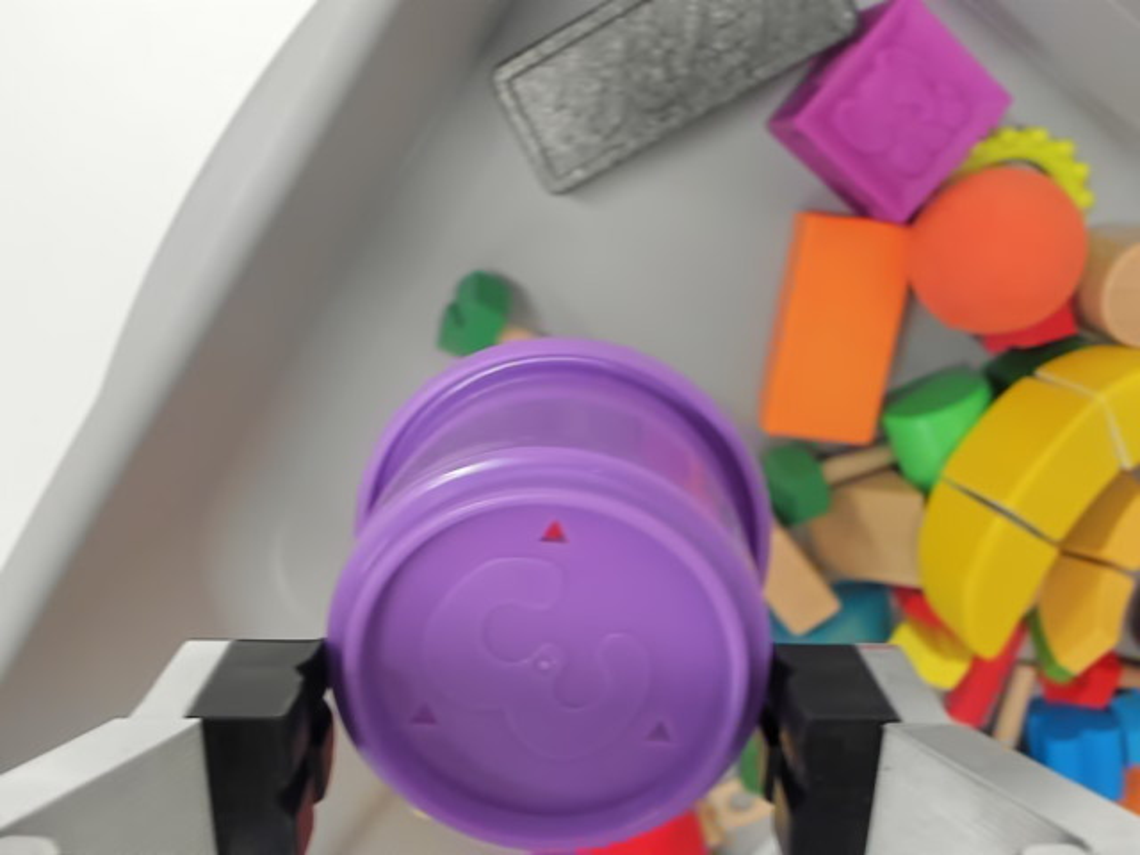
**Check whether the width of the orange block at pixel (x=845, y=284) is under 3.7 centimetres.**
No.

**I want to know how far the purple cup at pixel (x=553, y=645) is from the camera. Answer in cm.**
Roughly 11 centimetres.

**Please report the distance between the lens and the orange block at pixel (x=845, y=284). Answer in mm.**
Around 363 millimetres.

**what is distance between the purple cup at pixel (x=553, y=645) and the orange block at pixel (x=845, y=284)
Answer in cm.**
~29 centimetres

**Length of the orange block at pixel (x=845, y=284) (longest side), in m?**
Best guess, 0.09 metres.

